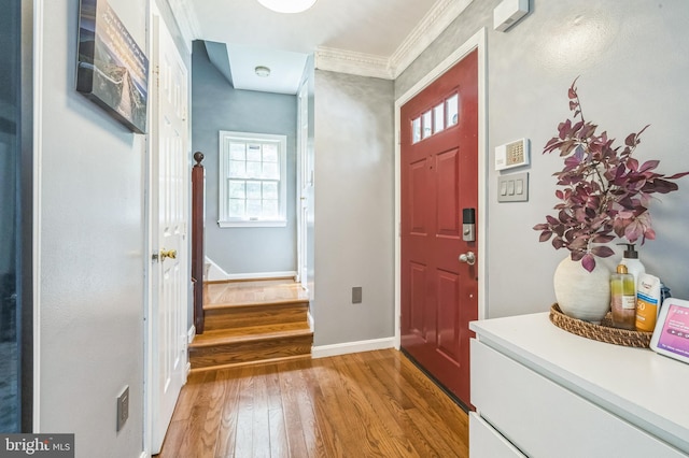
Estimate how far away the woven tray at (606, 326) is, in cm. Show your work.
Opposite edges: (549, 314), (651, 337)
True span ≈ 28.3 cm
Span in pixels = √((651 - 549)² + (337 - 314)²) = 105 px
Focal length ≈ 310 px
Depth = focal length × true span / span in pixels = 310 × 28.3 / 105 = 83.6 cm
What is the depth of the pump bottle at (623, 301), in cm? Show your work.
Opposite edges: (622, 263), (624, 329)
True span ≈ 18.1 cm
Span in pixels = √((624 - 622)² + (329 - 263)²) = 66 px
Depth = focal length × true span / span in pixels = 310 × 18.1 / 66 = 85.0 cm
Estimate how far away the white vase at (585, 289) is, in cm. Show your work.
Opposite edges: (579, 260), (579, 319)
True span ≈ 17.5 cm
Span in pixels = 319 - 260 = 59 px
Depth = focal length × true span / span in pixels = 310 × 17.5 / 59 = 91.9 cm
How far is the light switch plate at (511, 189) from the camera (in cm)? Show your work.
Opposite edges: (497, 187), (528, 187)
True span ≈ 14.8 cm
Span in pixels = 528 - 497 = 31 px
Depth = focal length × true span / span in pixels = 310 × 14.8 / 31 = 148.0 cm
